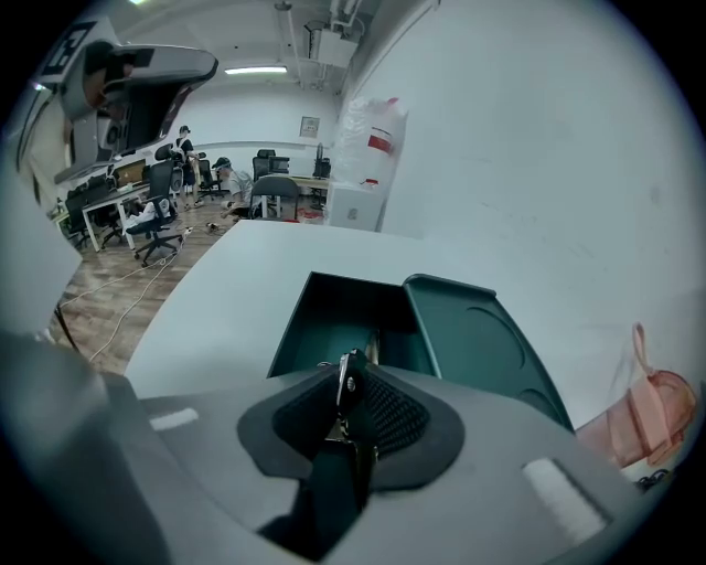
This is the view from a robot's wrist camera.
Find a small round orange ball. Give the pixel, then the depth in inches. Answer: I don't see the small round orange ball anywhere in the frame.
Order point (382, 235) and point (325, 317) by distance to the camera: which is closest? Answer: Point (325, 317)
